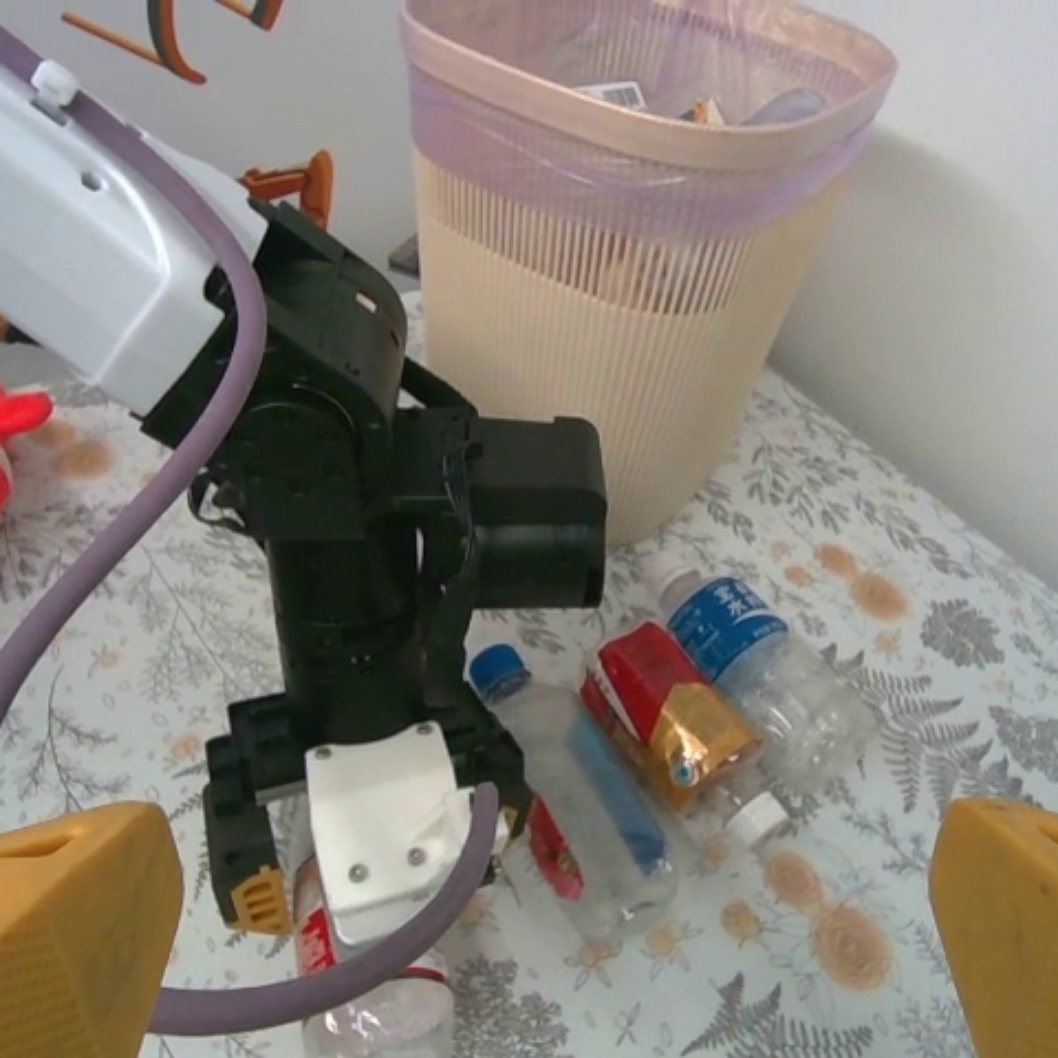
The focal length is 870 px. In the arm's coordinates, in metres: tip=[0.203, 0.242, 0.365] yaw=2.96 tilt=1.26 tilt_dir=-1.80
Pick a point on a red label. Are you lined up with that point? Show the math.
Red label: pixel (556, 860)
Where the gripper would land, going straight down: below the picture
Gap right in the picture ~ 0.043 m
Gap up in the picture ~ 0.142 m
Picture right, in the arm's axes = (cos(yaw), sin(yaw)) = (cos(2.96), sin(2.96)) = (-0.984, 0.181)
Picture up, in the arm's axes = (-sin(yaw), cos(yaw)) = (-0.181, -0.984)
Move = gap right * picture right + gap up * picture up = 0.043 * (-0.984, 0.181) + 0.142 * (-0.181, -0.984) = (-0.068, -0.132) m
Target = tip + move = (0.203, 0.242) + (-0.068, -0.132) = (0.135, 0.110) m
Distance to move = sqrt((-0.068)**2 + (-0.132)**2) = 0.148 m
Lined up (within 0.02 m)? 0.148 >= 0.02, so no
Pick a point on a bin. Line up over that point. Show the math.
Bin: pixel (616, 252)
Where the gripper would land, going straight down: below the picture
Gap right in the picture ~ 0.051 m
Gap up in the picture ~ 0.372 m
Picture right, in the arm's axes = (cos(yaw), sin(yaw)) = (cos(2.96), sin(2.96)) = (-0.984, 0.181)
Picture up, in the arm's axes = (-sin(yaw), cos(yaw)) = (-0.181, -0.984)
Move = gap right * picture right + gap up * picture up = 0.051 * (-0.984, 0.181) + 0.372 * (-0.181, -0.984) = (-0.118, -0.357) m
Target = tip + move = (0.203, 0.242) + (-0.118, -0.357) = (0.085, -0.115) m
Distance to move = sqrt((-0.118)**2 + (-0.357)**2) = 0.376 m
Already lined up (within 0.02 m)? 0.376 >= 0.02, so no
